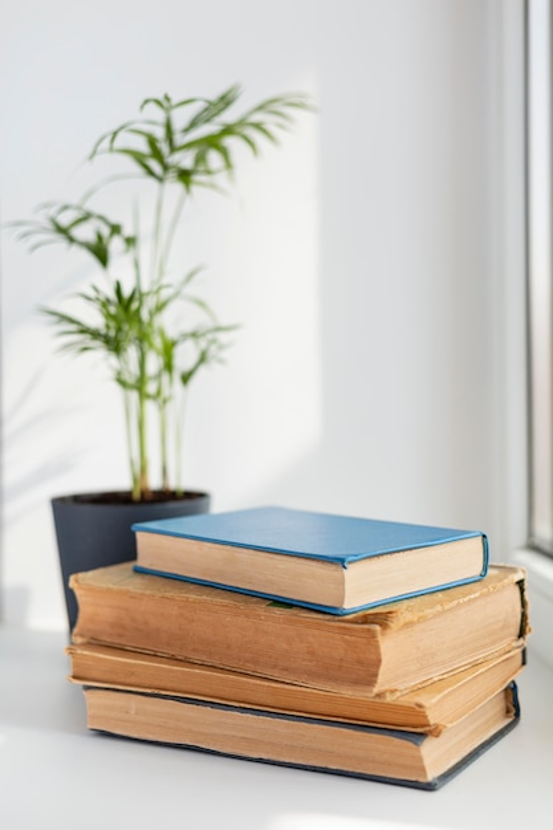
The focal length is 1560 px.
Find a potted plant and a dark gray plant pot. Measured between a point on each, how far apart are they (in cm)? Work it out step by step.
Potted plant: pixel (146, 305), depth ≈ 112.1 cm
Dark gray plant pot: pixel (108, 531), depth ≈ 98.0 cm
Gap across the image ≈ 15.2 cm
Depth gap = 112.1 - 98.0 = 14.1 cm
Distance = √(gap across the image² + depth gap²) = √(15.2² + 14.1²) = 20.7 cm
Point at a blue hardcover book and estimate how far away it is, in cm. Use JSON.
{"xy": [304, 735], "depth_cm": 76.7}
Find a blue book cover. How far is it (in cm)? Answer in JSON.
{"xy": [305, 549], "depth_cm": 77.4}
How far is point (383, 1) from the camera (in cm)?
116.1
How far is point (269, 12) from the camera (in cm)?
116.3
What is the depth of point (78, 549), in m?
0.989
